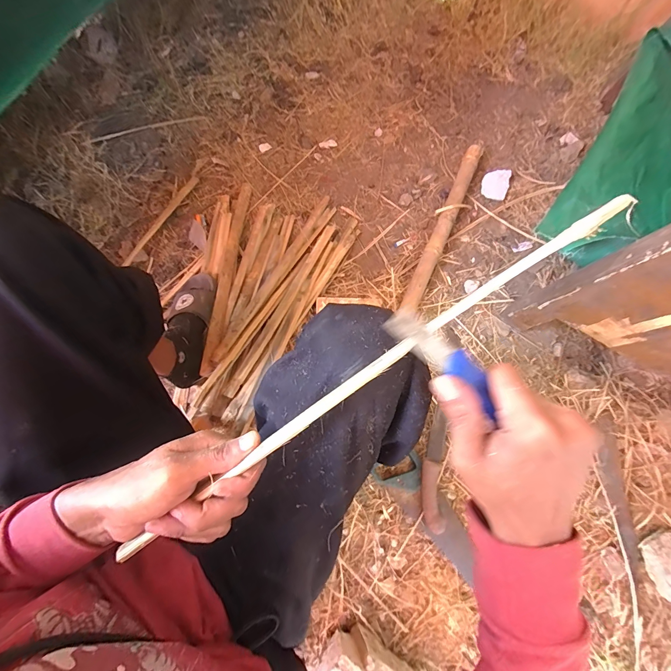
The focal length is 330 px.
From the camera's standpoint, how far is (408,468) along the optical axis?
0.714 metres

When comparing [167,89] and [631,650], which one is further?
[167,89]

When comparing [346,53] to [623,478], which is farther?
[346,53]

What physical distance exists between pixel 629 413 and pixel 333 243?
0.774 m

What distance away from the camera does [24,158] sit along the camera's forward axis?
2.744 feet

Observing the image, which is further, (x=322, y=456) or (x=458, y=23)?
(x=458, y=23)

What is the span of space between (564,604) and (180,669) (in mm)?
261

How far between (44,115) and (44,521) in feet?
3.612

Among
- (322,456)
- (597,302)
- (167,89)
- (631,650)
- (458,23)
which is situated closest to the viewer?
(322,456)

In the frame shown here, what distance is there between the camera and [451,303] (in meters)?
0.798

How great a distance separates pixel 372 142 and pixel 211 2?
0.743 metres

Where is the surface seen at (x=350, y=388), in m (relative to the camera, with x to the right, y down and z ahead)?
(0.011, 0.039, 0.245)

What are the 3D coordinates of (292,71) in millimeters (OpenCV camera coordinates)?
(-125, -767, 967)

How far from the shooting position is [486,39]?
3.299 feet

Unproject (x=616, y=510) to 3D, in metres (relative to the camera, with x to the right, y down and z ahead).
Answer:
(0.578, 0.360, 0.686)

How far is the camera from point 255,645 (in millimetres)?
323

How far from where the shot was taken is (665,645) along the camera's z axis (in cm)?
63.9

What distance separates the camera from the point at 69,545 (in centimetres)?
24.9

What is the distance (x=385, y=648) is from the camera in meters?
0.636

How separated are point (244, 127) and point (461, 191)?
0.617m

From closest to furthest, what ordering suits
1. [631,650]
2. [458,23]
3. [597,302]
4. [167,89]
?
[597,302] → [631,650] → [167,89] → [458,23]

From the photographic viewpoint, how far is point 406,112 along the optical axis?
95.8 cm

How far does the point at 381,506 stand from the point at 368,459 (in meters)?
0.480
